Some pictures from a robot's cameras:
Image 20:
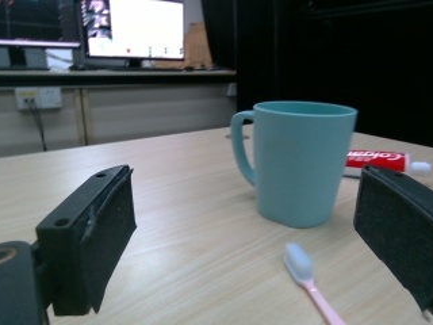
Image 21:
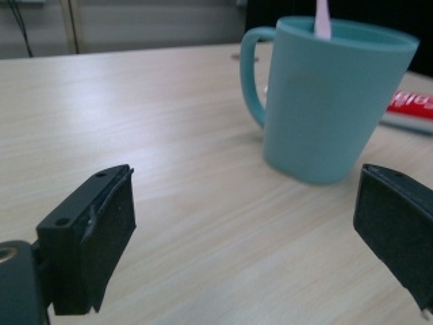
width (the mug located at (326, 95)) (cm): 11.4
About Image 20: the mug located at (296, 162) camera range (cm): 23.4
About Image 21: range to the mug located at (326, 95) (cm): 17.4
